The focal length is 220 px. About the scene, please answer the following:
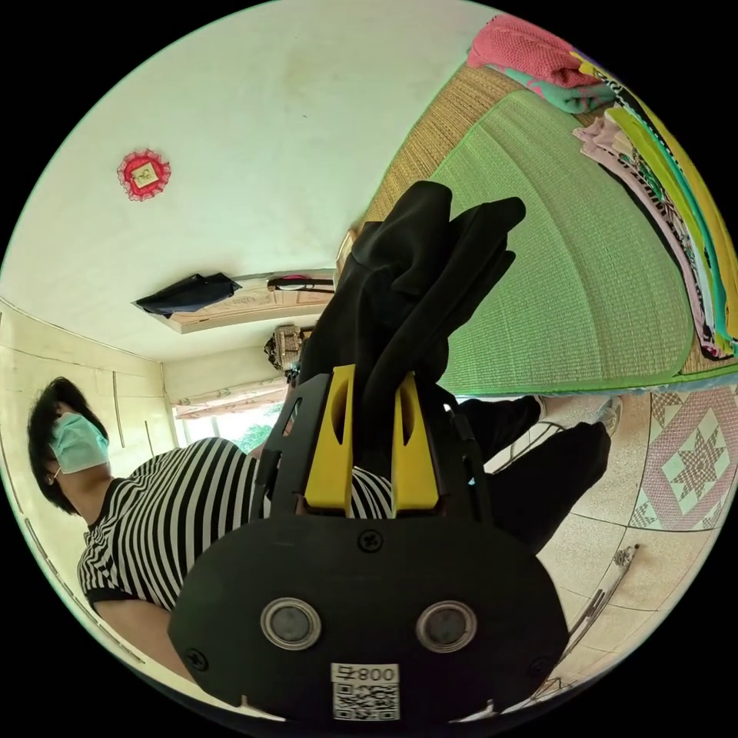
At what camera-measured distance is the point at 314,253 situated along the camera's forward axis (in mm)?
1704

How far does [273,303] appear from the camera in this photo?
2.711 meters

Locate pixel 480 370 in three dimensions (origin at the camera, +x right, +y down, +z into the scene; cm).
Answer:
(40.6, -1.9, 74.8)

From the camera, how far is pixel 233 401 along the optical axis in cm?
383.4

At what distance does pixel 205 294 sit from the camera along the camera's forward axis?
4.923 feet

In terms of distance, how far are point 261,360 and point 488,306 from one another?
14.308 feet

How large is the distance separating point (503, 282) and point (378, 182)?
1.090 meters

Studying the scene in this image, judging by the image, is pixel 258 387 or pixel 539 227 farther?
pixel 258 387

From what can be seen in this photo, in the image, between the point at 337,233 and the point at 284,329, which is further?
the point at 284,329

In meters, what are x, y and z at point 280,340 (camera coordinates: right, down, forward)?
(-1.517, -0.565, 3.336)

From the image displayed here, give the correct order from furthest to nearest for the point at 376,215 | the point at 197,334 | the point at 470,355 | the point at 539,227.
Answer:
the point at 197,334 → the point at 376,215 → the point at 470,355 → the point at 539,227

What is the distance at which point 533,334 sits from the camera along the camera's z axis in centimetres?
53.0

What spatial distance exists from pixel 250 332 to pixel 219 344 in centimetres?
78.7

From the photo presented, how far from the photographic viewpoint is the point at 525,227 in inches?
17.77

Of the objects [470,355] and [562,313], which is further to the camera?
[470,355]

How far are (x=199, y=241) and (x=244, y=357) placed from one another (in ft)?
10.806

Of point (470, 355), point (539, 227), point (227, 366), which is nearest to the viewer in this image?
point (539, 227)

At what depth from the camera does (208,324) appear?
260.5 cm

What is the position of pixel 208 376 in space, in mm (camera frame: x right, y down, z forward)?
(-3363, 20, 3689)

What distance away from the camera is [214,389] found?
12.186 ft

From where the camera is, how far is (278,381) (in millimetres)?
4130

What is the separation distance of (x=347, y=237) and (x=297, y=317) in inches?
78.91

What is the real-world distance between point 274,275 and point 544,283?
84.54 inches
